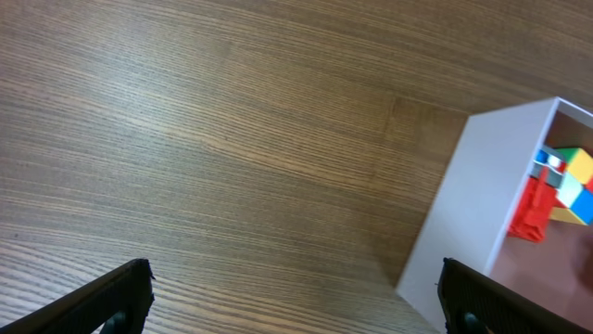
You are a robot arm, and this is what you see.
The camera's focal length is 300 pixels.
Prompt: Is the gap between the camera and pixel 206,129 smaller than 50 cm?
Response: yes

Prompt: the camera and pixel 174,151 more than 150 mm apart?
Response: yes

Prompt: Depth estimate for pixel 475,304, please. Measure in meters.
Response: about 0.076 m

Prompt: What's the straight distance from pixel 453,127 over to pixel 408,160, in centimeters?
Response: about 5.9 cm

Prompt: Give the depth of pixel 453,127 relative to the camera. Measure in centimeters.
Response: about 29.9 cm

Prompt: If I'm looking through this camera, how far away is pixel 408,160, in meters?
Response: about 0.294 m

